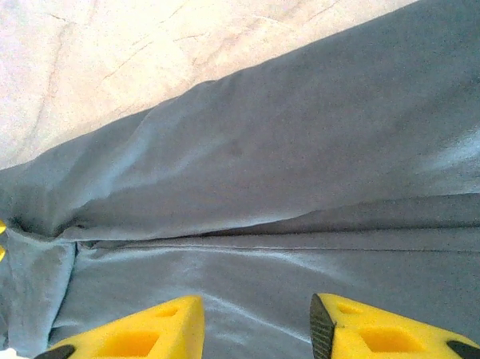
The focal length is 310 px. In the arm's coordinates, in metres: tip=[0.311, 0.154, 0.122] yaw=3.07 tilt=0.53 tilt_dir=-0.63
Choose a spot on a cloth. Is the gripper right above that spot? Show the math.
Cloth: pixel (341, 167)
Spot straight below the gripper: (338, 219)
Gap right in the image ≈ 0.001 m
Gap up in the image ≈ 0.031 m
Image right, in the arm's axes = (cos(yaw), sin(yaw)) = (cos(3.07), sin(3.07)) = (-0.997, 0.072)
Image up, in the arm's axes = (-sin(yaw), cos(yaw)) = (-0.072, -0.997)
Move = gap right × image right + gap up × image up = 0.001 × (-0.997, 0.072) + 0.031 × (-0.072, -0.997) = (-0.003, -0.031) m
Target = tip + move = (0.311, 0.154) + (-0.003, -0.031) = (0.308, 0.123) m
Length of the move = √((-0.003)² + (-0.031)²) = 0.031 m
Lined up (within 0.02 m)? 0.031 ≥ 0.02, so no
